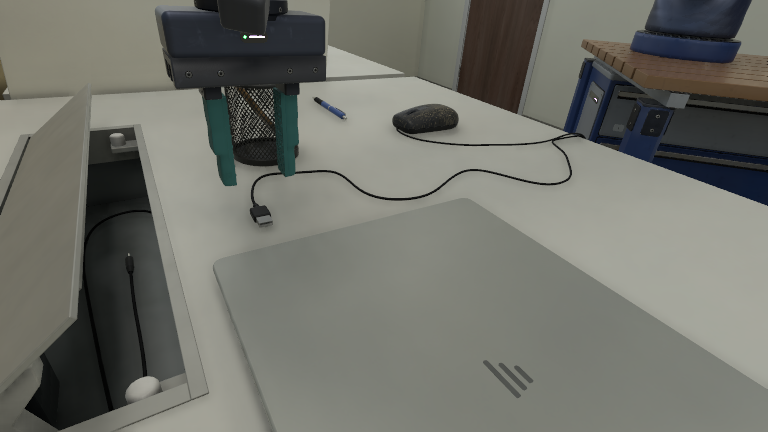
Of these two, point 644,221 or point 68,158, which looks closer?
point 68,158

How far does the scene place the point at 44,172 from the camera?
0.35 m

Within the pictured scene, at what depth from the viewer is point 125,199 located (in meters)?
0.63

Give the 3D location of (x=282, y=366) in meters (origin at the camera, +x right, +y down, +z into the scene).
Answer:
(-0.054, 0.080, 0.211)

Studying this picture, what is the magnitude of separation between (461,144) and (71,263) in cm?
48.2

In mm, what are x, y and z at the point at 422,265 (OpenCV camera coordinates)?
(29, 37, 296)

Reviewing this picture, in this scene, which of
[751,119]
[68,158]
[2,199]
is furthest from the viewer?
[751,119]

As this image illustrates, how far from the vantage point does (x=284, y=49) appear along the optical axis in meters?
0.29

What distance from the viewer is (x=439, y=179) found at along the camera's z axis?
47.5cm

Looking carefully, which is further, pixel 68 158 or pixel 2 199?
pixel 2 199

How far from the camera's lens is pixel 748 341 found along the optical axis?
0.28 metres

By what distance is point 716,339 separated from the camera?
0.28 metres

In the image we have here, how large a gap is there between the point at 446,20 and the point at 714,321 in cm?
403.6

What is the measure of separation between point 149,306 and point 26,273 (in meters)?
0.22

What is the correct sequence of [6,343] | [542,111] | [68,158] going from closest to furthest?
[6,343], [68,158], [542,111]

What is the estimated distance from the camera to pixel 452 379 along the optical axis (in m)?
0.21

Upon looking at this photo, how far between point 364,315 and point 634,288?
8.83 inches

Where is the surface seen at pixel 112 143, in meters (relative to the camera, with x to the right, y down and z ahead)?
(-0.366, -0.098, 0.537)

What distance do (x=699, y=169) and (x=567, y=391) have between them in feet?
3.31

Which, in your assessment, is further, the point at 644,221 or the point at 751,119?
the point at 751,119

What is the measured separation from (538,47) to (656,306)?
3193mm

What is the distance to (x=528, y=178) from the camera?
495 millimetres

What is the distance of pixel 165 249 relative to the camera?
32.0 cm
